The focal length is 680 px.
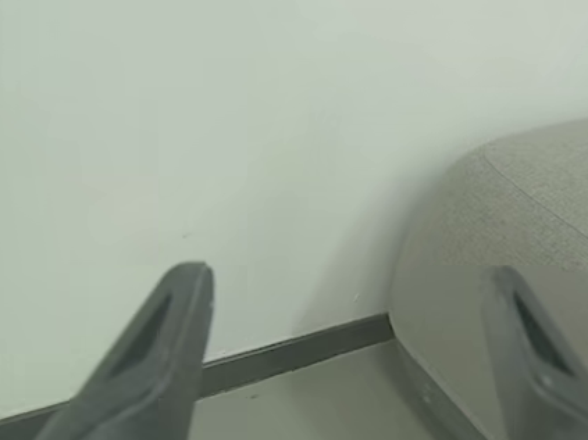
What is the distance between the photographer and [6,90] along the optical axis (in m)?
0.479

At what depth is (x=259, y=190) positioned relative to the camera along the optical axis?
636 millimetres

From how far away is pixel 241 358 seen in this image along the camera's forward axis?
2.451ft

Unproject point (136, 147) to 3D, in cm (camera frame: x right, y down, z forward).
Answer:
(-12.4, -5.7, 55.2)

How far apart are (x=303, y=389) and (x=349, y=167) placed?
273mm

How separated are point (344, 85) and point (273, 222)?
0.489 feet

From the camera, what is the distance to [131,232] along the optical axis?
1.941 ft

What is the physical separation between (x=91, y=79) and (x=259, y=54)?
0.135 metres

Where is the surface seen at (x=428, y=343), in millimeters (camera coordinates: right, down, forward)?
(134, 123, 656)

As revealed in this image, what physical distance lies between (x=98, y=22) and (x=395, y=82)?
28.2 centimetres

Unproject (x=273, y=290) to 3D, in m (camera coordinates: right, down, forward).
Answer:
(-0.021, 0.077, 0.720)

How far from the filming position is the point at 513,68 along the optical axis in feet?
2.320

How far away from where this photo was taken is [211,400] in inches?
29.23

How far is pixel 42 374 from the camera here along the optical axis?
626mm

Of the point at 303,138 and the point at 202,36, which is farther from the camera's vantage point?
the point at 303,138

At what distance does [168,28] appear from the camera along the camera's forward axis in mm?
513

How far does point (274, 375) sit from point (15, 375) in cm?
29.0

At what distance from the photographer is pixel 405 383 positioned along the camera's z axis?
801 mm

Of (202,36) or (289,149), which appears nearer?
(202,36)

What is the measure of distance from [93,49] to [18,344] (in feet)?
0.889
